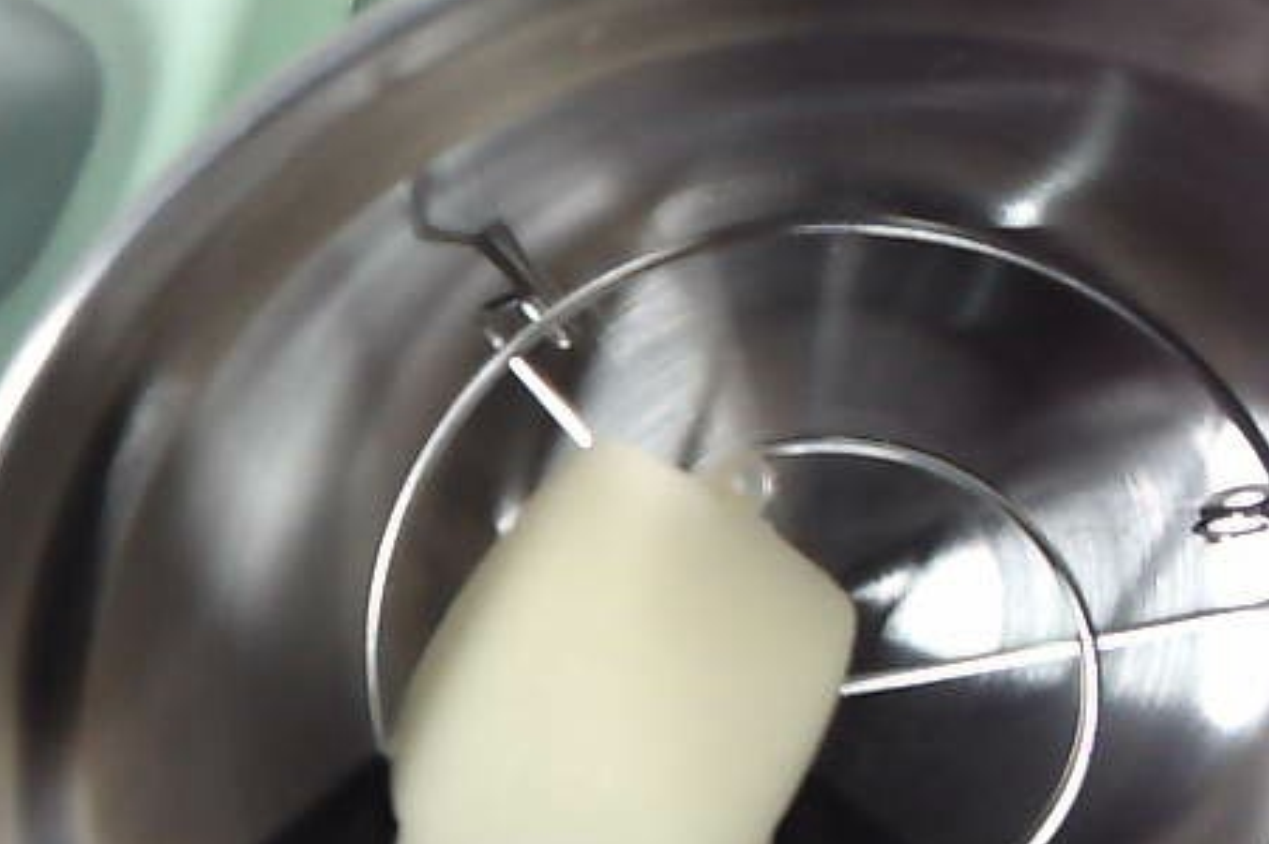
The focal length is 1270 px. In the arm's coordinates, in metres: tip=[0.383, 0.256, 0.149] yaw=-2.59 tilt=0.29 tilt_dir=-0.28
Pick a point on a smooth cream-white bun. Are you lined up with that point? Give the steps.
Smooth cream-white bun: at (609, 777)
Spot straight below the gripper: (584, 795)
Gap right in the image ≈ 0.006 m
Gap up in the image ≈ 0.009 m
Image right, in the arm's axes = (cos(yaw), sin(yaw)) = (cos(-2.59), sin(-2.59)) = (-0.852, -0.524)
Image up, in the arm's axes = (-sin(yaw), cos(yaw)) = (0.524, -0.852)
Move = gap right · image right + gap up · image up = 0.006 · (-0.852, -0.524) + 0.009 · (0.524, -0.852) = (0.000, -0.011) m
New position = tip + move = (0.383, 0.256) + (0.000, -0.011) = (0.383, 0.245) m
Distance to move = √(0.000² + (-0.011)²) = 0.011 m
Lined up (within 0.02 m)? 0.011 < 0.02, so yes
